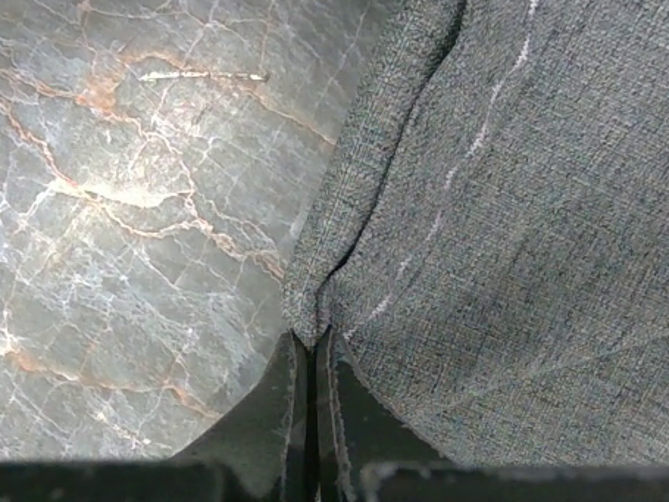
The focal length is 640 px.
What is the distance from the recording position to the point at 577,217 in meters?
0.16

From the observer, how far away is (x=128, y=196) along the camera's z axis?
0.581ft

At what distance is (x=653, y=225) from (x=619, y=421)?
54 millimetres

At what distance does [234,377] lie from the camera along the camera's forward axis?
18.1 cm

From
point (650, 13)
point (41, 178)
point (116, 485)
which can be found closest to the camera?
point (116, 485)

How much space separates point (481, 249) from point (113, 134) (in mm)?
104

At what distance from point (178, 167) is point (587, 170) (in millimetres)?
107

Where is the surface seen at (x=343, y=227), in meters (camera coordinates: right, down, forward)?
(0.002, -0.006, 0.157)

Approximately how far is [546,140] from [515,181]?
0.01 meters

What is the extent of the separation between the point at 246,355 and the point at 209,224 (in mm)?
38

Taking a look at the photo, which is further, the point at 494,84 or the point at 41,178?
the point at 41,178

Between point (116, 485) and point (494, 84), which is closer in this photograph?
point (116, 485)

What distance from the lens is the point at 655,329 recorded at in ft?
0.55

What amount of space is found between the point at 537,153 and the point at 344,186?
49mm

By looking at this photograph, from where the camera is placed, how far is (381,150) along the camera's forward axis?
0.15m

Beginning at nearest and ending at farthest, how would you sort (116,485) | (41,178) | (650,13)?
1. (116,485)
2. (650,13)
3. (41,178)

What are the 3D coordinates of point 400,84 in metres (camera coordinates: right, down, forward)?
(0.016, -0.039, 0.152)

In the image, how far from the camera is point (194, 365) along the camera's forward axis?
0.18m

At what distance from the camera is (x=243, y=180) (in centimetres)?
17.4

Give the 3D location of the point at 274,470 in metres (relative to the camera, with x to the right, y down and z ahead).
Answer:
(-0.007, 0.025, 0.073)

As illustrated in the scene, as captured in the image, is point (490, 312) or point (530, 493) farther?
point (490, 312)

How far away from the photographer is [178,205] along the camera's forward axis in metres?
0.18

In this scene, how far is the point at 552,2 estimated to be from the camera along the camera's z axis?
0.15 metres
